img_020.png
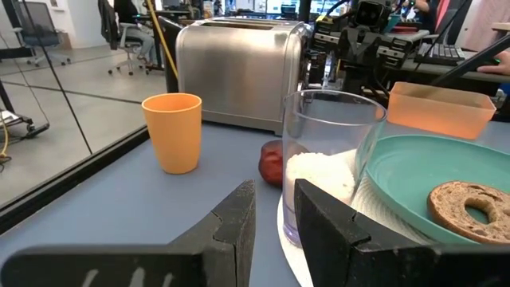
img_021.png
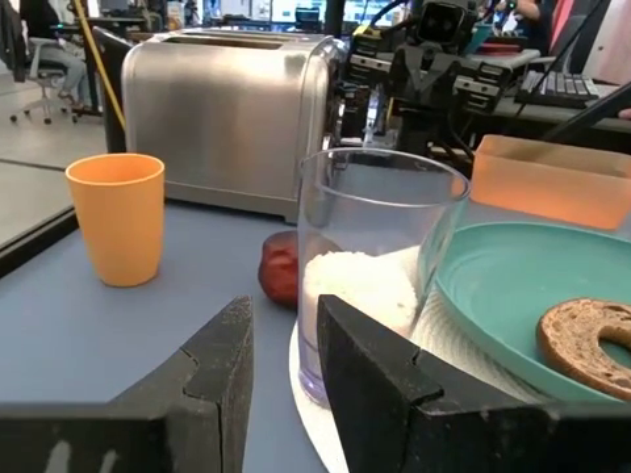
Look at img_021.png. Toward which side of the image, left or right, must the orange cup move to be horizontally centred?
right
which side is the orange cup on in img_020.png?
left
